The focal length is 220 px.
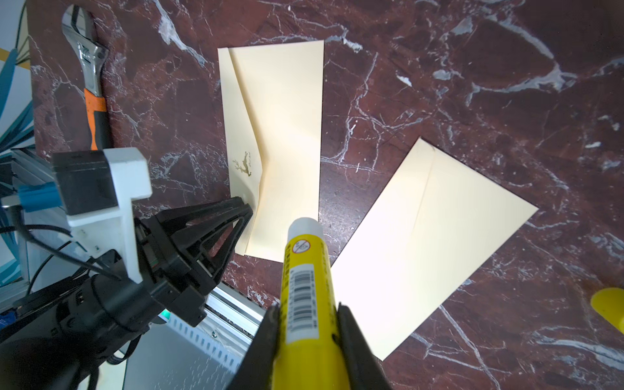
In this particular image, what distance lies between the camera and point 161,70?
0.818 ft

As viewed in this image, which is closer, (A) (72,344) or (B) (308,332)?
(B) (308,332)

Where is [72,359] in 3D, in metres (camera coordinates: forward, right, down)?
(0.151, -0.162, 0.108)

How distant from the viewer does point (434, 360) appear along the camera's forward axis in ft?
0.80

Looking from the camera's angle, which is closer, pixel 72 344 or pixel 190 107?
pixel 72 344

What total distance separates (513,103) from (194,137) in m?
0.31

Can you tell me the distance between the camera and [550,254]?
188 millimetres

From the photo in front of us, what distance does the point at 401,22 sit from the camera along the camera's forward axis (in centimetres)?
17.6

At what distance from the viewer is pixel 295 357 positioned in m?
0.07

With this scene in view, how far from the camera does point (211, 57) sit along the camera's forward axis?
8.99 inches

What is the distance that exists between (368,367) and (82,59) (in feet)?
1.33

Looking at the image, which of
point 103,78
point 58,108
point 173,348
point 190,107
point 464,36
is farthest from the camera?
point 173,348

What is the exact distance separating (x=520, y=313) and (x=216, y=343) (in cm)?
38.1

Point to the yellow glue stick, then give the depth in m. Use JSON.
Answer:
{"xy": [305, 287], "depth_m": 0.090}

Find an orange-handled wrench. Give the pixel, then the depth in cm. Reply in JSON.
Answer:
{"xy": [91, 84], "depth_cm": 27.2}

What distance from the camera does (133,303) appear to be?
174 mm

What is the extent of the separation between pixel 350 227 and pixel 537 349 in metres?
0.21

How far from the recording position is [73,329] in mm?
160

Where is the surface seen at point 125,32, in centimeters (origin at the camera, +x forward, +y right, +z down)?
(25.0, -20.7, -17.0)
